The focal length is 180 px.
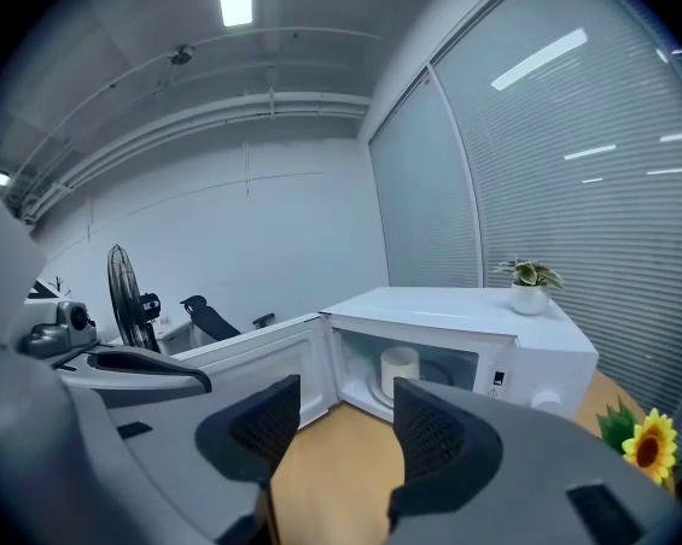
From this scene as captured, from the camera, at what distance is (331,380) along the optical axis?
37.9 centimetres

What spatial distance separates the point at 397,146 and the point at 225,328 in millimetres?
2191

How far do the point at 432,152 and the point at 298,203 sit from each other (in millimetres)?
1364

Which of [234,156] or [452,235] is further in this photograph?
[234,156]

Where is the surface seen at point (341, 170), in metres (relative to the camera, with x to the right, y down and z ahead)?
(-0.009, -1.195, 2.004)

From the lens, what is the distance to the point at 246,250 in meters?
1.770

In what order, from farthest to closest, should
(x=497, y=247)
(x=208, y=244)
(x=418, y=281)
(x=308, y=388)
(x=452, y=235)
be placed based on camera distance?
(x=208, y=244), (x=418, y=281), (x=452, y=235), (x=497, y=247), (x=308, y=388)

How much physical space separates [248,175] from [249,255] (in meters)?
0.874

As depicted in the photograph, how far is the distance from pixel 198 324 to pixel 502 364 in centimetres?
171.9

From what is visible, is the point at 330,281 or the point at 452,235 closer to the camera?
the point at 452,235

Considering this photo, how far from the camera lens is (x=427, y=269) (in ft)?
4.289

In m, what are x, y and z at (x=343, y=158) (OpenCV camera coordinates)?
(0.017, -1.369, 2.014)

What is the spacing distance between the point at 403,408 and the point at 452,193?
123.9 centimetres

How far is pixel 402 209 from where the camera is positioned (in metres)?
1.504

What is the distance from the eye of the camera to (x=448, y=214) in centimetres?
103.3

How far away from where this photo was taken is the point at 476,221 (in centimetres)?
84.0

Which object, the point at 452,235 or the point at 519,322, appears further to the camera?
the point at 452,235

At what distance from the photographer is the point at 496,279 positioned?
0.766m

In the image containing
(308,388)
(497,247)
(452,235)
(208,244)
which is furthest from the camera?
(208,244)

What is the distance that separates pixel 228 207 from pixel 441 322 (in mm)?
2126

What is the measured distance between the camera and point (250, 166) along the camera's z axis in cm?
176.7

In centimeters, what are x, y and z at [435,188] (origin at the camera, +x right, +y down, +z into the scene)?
(62.8, -57.9, 109.9)

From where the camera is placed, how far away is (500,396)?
0.162 metres
